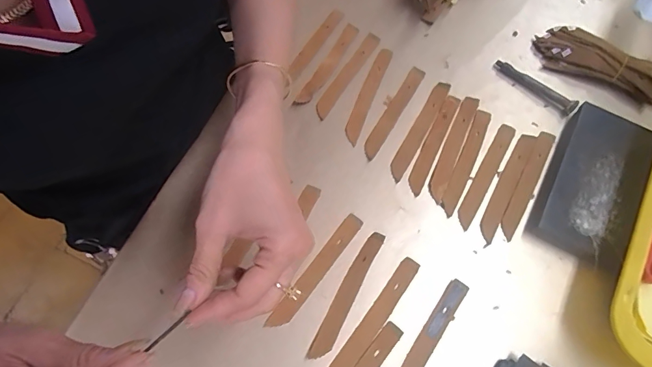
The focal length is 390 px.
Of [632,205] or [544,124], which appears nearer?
[632,205]

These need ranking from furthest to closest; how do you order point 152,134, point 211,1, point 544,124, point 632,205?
point 544,124 > point 632,205 > point 152,134 > point 211,1

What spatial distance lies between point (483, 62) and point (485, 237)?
0.202 metres

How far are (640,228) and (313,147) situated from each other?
29.7cm

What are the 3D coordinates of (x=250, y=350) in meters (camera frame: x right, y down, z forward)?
(-0.066, 0.145, 0.342)

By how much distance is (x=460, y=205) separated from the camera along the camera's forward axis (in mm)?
384

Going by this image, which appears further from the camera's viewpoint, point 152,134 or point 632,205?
point 632,205

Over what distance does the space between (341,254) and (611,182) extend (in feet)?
0.875

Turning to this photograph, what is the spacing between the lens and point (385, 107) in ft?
1.400

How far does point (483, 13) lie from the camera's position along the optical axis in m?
0.468

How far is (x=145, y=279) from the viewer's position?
0.361 metres

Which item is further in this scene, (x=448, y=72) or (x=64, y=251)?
(x=64, y=251)

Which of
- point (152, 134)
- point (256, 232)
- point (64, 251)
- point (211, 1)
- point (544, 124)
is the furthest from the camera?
point (64, 251)

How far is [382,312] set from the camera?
0.352 m

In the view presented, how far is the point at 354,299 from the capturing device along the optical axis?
0.357 metres

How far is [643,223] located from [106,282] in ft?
1.520

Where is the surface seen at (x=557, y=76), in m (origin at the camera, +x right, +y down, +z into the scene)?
(0.259, -0.120, 0.432)

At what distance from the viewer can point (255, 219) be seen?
0.236m

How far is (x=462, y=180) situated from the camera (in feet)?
1.290

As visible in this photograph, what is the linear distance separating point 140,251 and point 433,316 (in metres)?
0.277

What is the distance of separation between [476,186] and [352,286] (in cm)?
16.0

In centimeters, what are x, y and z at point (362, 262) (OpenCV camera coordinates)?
(3.4, 7.4, 36.7)

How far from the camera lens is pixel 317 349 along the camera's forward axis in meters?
0.340
